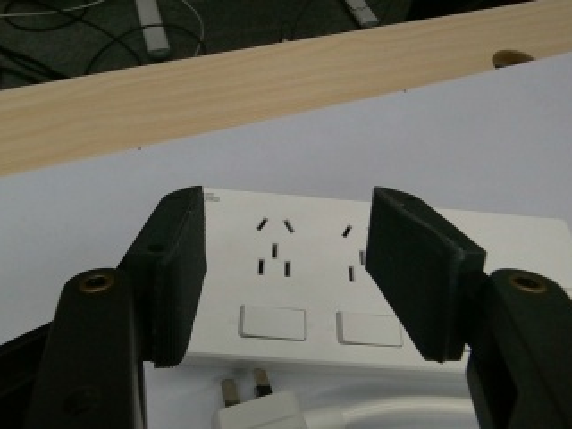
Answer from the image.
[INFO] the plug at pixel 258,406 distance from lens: 15.0 cm
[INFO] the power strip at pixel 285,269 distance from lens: 18.8 cm
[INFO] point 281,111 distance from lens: 30.1 cm
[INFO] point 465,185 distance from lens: 26.1 cm
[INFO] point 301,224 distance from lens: 20.1 cm
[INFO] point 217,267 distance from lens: 18.3 cm
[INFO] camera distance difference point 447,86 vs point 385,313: 12.4 cm
